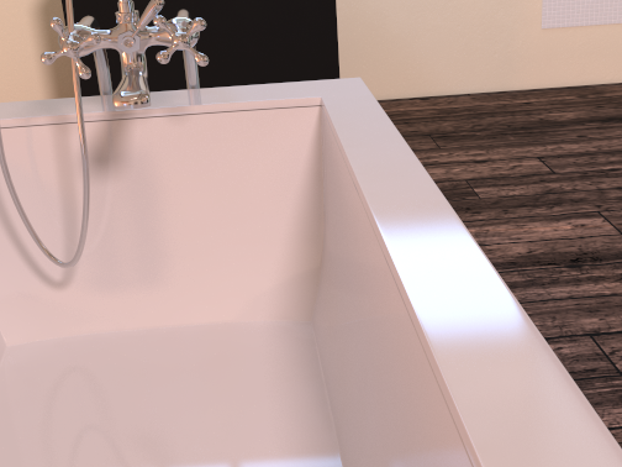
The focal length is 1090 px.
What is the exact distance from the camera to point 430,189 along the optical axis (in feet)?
4.37

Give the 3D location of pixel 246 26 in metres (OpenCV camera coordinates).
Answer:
(-0.21, -0.67, 3.61)

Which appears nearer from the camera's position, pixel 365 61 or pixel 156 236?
pixel 156 236

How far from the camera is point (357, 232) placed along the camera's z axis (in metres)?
1.42

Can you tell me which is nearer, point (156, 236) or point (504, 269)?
point (156, 236)

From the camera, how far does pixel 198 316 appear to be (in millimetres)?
1896

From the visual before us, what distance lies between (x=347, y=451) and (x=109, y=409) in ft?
1.30

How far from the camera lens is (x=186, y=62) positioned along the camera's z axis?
1985 millimetres

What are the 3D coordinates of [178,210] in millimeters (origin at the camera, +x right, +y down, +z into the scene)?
(-228, -39, 1883)

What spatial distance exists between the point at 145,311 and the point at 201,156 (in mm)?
286

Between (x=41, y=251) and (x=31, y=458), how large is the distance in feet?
1.57

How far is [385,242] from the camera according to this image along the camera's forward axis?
3.81ft

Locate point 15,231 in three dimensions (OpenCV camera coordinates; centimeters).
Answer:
(-50, 0, 187)

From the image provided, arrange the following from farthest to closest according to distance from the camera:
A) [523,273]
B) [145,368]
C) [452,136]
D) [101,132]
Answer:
[452,136], [523,273], [101,132], [145,368]

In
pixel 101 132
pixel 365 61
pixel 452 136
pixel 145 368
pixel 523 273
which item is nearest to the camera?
pixel 145 368

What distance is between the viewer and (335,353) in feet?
5.41

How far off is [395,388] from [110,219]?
87 centimetres

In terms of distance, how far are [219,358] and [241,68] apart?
2.03m

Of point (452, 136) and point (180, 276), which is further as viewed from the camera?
point (452, 136)

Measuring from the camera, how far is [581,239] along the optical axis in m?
3.06

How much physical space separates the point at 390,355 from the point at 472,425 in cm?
38

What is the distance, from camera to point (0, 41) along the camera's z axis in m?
4.64

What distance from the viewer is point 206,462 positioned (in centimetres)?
146
